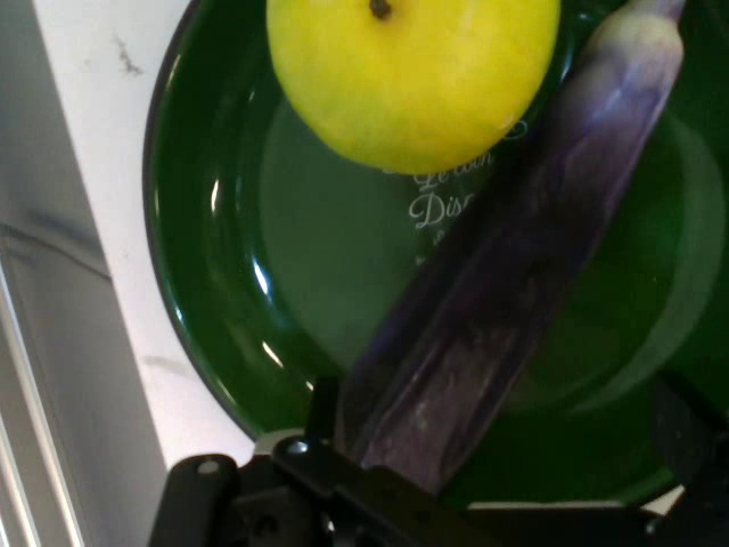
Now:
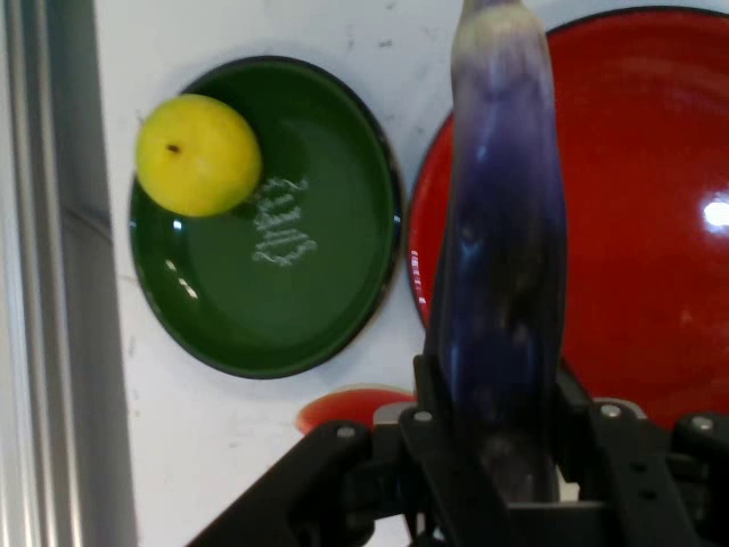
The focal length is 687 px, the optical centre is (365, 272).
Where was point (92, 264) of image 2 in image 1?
[63, 303]
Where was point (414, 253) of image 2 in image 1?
out of view
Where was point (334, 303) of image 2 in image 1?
[614, 374]
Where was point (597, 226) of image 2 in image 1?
out of view
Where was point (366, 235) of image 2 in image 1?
[682, 229]
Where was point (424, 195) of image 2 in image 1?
out of view
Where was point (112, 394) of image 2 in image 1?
[130, 487]
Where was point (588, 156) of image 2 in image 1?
out of view
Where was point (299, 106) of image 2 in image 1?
out of view
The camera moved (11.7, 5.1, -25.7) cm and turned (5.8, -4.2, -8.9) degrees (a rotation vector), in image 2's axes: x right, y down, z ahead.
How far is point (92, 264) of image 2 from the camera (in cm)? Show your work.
In image 1: (63, 303)
Lens distortion: small
With the camera's turn undone = (63, 303) rotated by (-5.8, 4.2, 8.9) degrees = (113, 329)
Shift in y = 329 − 264 = 65 px
Pixels from centre = 329 − 272 = 57 px
Depth = (focal length × move down − pixels from centre × move ahead) ÷ shift = (687 × 5.1 − 57 × (-25.7)) ÷ 65 = (3503.7 − (-1464.9)) ÷ 65 = 4968.6 ÷ 65 = 76.4 cm
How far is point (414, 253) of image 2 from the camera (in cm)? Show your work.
In image 1: out of view, so can't triangulate
Depth ≈ 42.8 cm
